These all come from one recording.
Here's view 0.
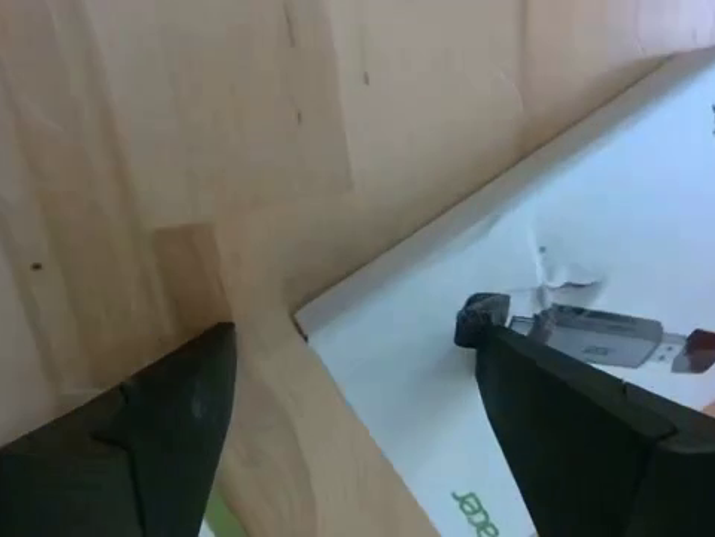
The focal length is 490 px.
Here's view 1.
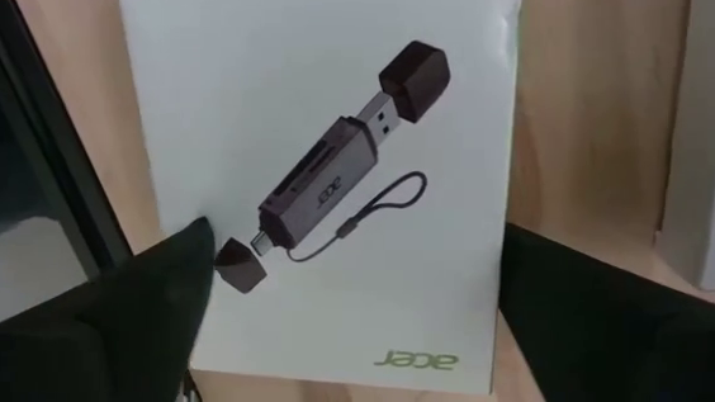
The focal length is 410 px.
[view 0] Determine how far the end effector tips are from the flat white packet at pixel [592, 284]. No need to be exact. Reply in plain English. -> Roughly 5 cm.
